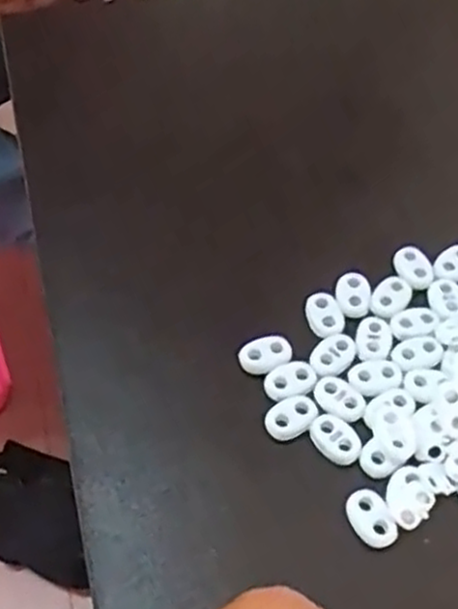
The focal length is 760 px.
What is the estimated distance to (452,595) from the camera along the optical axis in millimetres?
270

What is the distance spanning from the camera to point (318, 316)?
337 mm

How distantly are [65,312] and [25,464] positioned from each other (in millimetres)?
767

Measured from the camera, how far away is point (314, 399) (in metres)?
0.311

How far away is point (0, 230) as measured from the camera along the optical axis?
0.897 metres

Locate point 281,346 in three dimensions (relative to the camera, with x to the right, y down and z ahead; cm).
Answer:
(2.2, 1.8, 32.5)

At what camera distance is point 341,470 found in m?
0.299

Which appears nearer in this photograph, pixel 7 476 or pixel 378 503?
pixel 378 503

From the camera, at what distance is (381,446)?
29.7 centimetres

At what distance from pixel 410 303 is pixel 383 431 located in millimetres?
71

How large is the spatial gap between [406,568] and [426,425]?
58 mm

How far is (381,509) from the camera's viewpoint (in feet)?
0.929

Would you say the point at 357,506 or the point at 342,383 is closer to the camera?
the point at 357,506

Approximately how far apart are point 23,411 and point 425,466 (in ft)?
2.981

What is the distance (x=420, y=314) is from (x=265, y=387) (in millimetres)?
79

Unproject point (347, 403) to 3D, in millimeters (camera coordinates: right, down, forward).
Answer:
(48, 41, 310)

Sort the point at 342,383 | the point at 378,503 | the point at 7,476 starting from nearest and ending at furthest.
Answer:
the point at 378,503, the point at 342,383, the point at 7,476

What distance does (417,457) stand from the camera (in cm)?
29.5

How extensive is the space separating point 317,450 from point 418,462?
0.039 meters

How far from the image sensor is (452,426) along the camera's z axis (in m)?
0.298

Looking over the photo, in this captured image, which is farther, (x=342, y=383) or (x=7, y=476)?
(x=7, y=476)

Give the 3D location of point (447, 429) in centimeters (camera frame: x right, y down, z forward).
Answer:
(8.6, 4.9, 29.8)

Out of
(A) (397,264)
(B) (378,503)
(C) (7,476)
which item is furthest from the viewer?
(C) (7,476)
